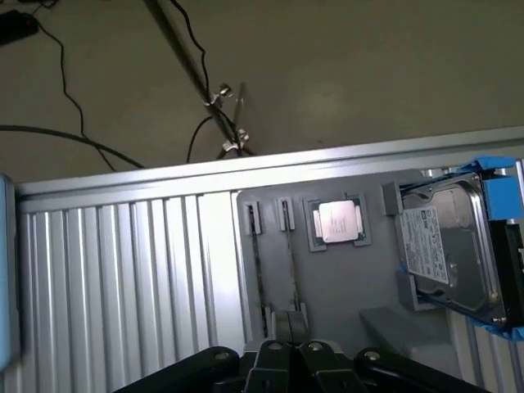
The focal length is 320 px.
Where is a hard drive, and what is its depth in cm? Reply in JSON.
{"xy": [461, 254], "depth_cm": 22.5}
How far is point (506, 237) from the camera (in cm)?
20.1
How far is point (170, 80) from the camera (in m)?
1.218
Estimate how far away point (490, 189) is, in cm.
19.9
